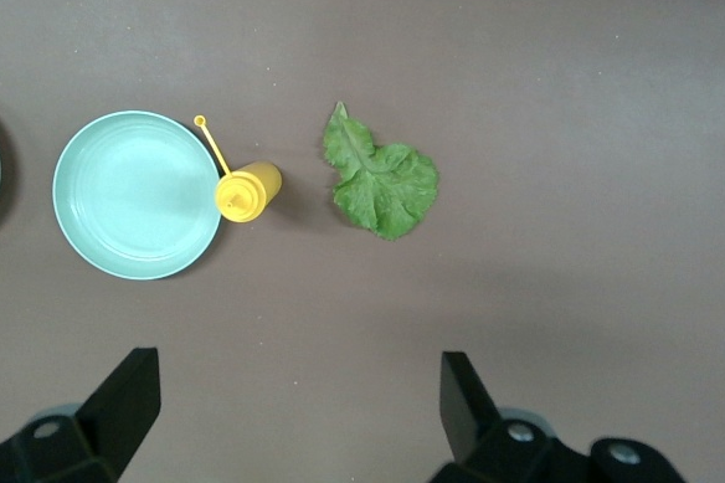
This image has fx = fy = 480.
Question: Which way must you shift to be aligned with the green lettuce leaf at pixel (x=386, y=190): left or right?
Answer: Right

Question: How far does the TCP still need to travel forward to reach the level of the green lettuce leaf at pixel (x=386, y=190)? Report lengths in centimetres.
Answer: Around 40.8cm

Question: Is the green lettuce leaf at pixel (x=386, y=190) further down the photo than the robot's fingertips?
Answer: No

